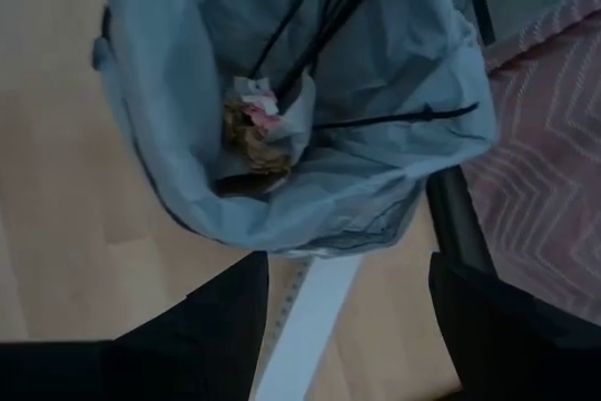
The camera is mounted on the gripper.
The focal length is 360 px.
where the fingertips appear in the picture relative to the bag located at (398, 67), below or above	below
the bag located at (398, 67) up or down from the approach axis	up
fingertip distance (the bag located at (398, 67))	0.215 meters
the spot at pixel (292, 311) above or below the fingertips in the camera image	below
